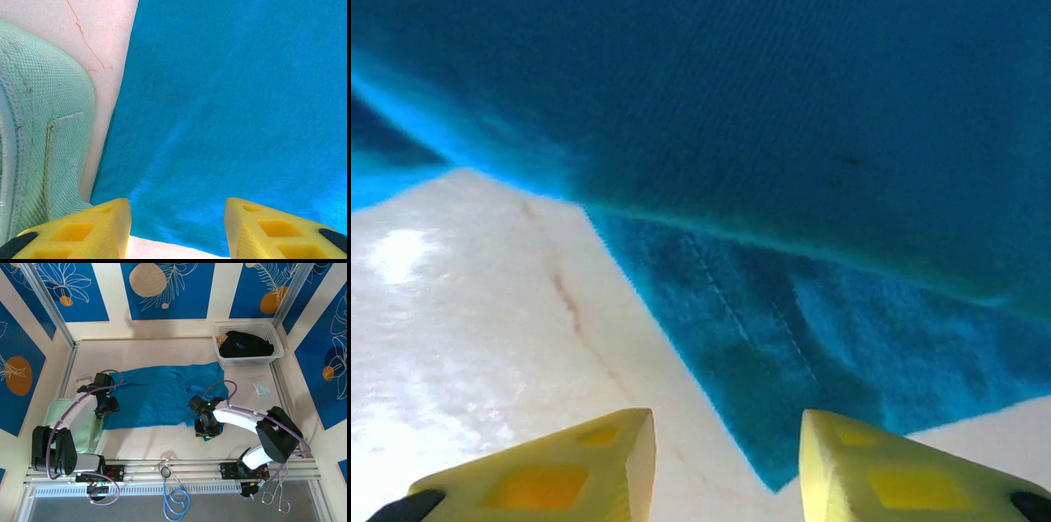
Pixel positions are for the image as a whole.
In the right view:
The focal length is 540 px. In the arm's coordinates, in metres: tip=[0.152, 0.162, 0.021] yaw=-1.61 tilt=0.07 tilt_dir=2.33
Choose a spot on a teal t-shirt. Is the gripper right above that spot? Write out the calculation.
Teal t-shirt: at (834, 83)
Spot straight below the gripper: (731, 393)
Error right in the picture ≈ 0.014 m
Error up in the picture ≈ 0.060 m
Picture right, in the arm's axes = (cos(yaw), sin(yaw)) = (cos(-1.61), sin(-1.61)) = (-0.039, -0.999)
Picture up, in the arm's axes = (-sin(yaw), cos(yaw)) = (0.999, -0.039)
Move = error right × picture right + error up × picture up = 0.014 × (-0.039, -0.999) + 0.060 × (0.999, -0.039) = (0.059, -0.016) m
Target = tip + move = (0.152, 0.162) + (0.059, -0.016) = (0.211, 0.146) m
Distance to move = √(0.059² + (-0.016)²) = 0.061 m
Lined up (within 0.02 m)? 0.061 ≥ 0.02, so no
